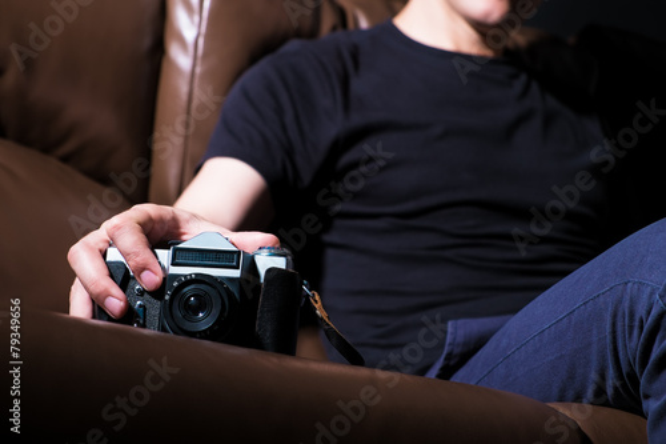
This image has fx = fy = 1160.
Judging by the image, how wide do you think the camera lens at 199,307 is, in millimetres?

52

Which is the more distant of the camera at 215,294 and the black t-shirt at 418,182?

black t-shirt

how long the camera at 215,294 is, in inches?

5.5

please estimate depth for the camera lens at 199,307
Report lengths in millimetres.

862

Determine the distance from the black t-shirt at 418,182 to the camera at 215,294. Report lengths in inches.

15.1

